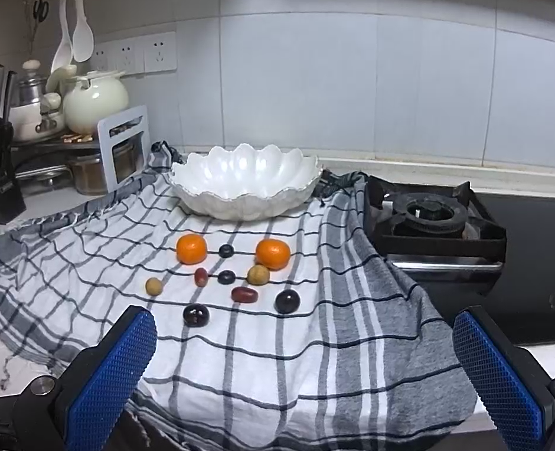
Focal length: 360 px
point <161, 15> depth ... 69.9 centimeters.
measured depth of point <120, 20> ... 71.7 centimeters.
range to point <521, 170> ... 69.2 centimeters.
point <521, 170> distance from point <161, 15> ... 90.2 centimeters.
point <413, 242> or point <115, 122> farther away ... Point <115, 122>.
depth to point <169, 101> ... 79.5 centimeters.
